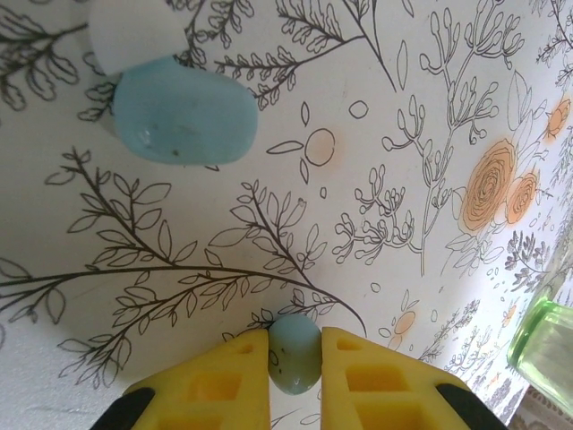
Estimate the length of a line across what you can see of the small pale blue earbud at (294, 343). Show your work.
Actual size: about 2.0 cm
Edges: (294, 313), (295, 394)
Apparent size = sqrt((295 - 294)^2 + (394 - 313)^2) = 81 px
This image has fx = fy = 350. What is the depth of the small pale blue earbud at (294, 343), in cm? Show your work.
Depth = focal length * actual size / apparent size = 350 * 2.0 / 81 = 8.6 cm
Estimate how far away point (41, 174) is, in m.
0.051
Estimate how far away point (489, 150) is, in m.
0.131
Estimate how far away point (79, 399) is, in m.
0.068
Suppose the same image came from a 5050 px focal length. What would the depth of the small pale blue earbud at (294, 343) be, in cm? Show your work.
Depth = focal length * actual size / apparent size = 5050 * 2.0 / 81 = 124.7 cm
